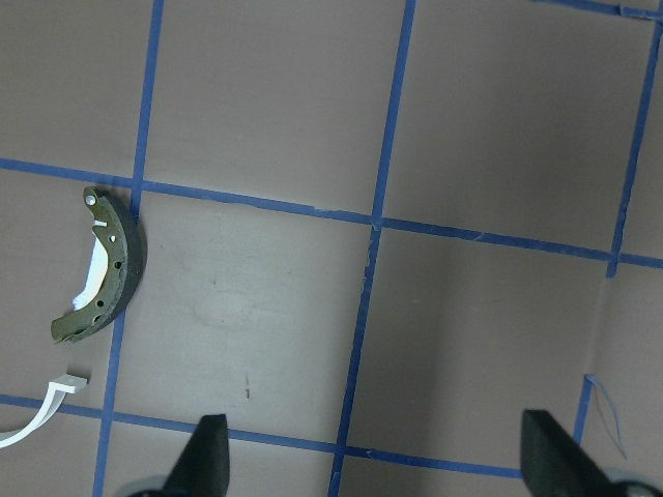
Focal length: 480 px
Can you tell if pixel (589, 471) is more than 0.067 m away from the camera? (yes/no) yes
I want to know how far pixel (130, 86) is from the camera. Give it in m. 0.466 m
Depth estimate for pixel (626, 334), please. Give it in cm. 48.8 cm
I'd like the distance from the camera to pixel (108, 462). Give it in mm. 495 mm
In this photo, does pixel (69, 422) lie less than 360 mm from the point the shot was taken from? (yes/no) no
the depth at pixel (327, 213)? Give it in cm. 47.7 cm
